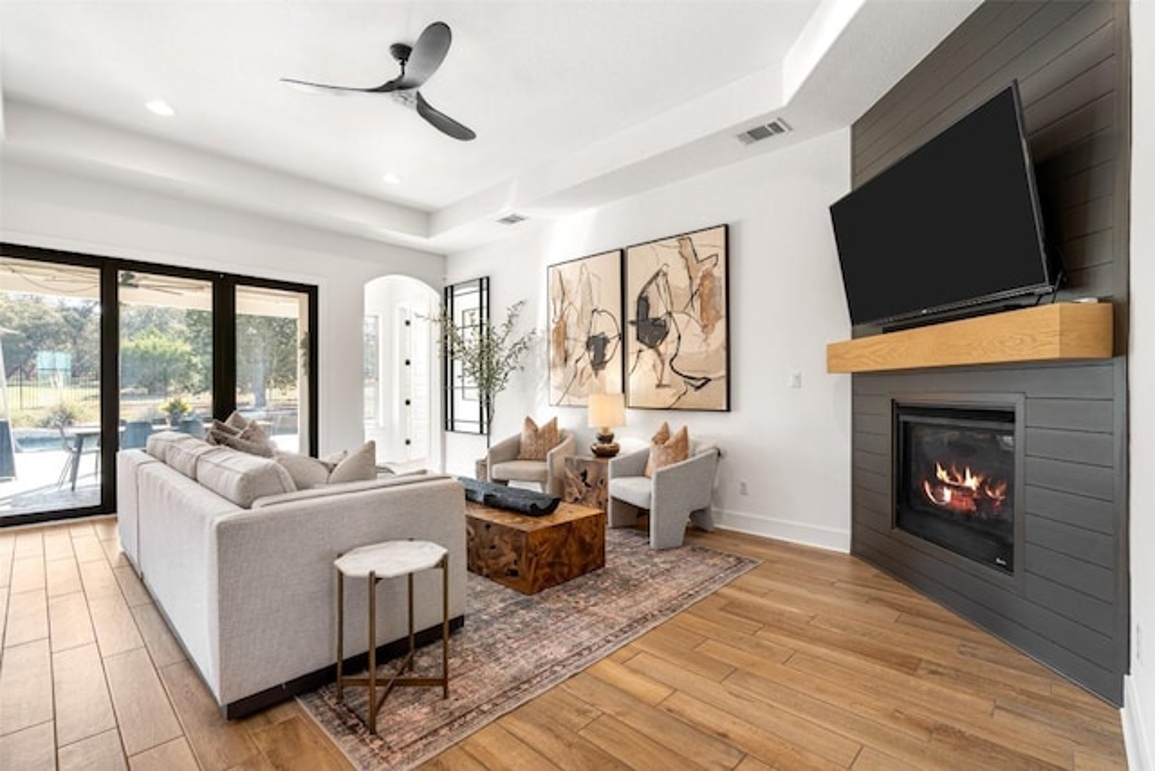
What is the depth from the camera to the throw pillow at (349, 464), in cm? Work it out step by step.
Edges: (329, 475), (377, 475)
True size across the view ≈ 21.6 cm
Apparent size = 377 - 329 = 48 px
Focal length ≈ 530 px
Distance = focal length × true size / apparent size = 530 × 21.6 / 48 = 238.5 cm
